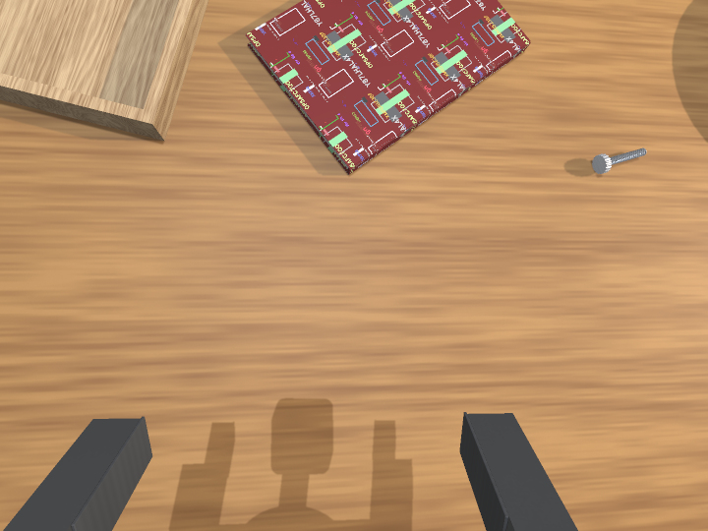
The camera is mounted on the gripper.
Question: Verify: the bolt at pixel <605, 162> has smaller depth from the camera than the point at <8, 514>.
Answer: Nope.

Question: So how far is the book at pixel <382, 64> from the bolt at pixel <605, 162> (centimetres)? Digits only.
Answer: 17.8

Question: How far apart are the point at <442, 425> and the point at <546, 400> in real space, point to point (centimetres)? Digits only.
Answer: 7.6

Question: Please tell me the depth of the book at pixel <382, 64> as seen from the camera. Measure in centimetres. Digits only.
Answer: 30.5

Question: what is distance of the point at <455, 16> to the camera
Measure in centimetres. Digits only.
Answer: 31.8

